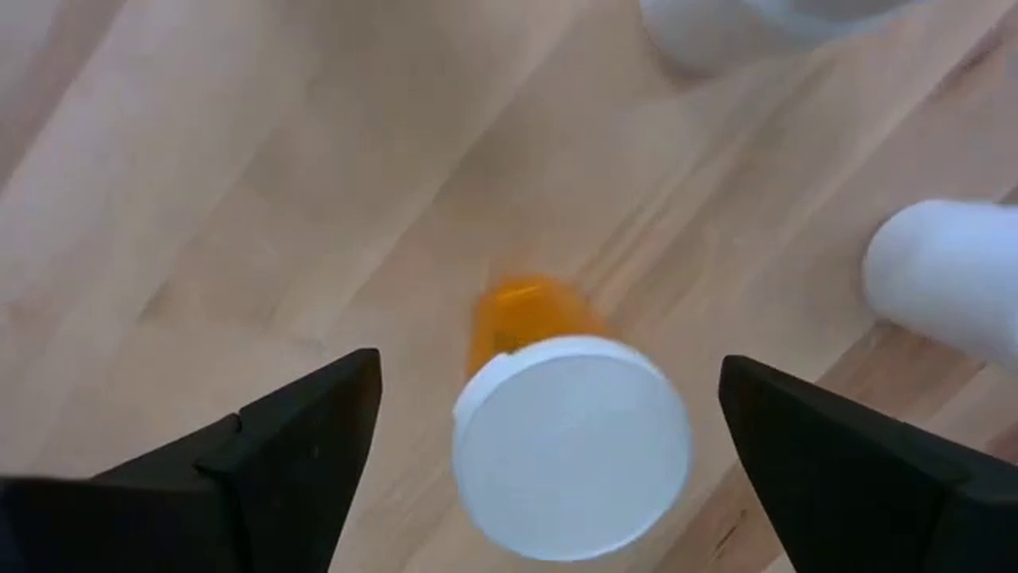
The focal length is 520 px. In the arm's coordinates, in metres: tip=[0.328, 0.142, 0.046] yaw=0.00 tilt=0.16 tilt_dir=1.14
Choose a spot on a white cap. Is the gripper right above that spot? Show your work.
White cap: at (570, 440)
Where the gripper would land: (560, 381)
Gap right in the image ≈ -0.001 m
Gap up in the image ≈ -0.003 m
Image right, in the arm's axes = (cos(yaw), sin(yaw)) = (cos(0.00), sin(0.00)) = (1.000, 0.000)
Image up, in the arm's axes = (-sin(yaw), cos(yaw)) = (0.000, 1.000)
Move = gap right × image right + gap up × image up = -0.001 × (1.000, 0.000) + (-0.003) × (0.000, 1.000) = (-0.001, -0.003) m
Target = tip + move = (0.328, 0.142) + (-0.001, -0.003) = (0.327, 0.139) m
Distance to move = √((-0.001)² + (-0.003)²) = 0.003 m
Lined up (within 0.02 m)? 0.003 < 0.02, so yes
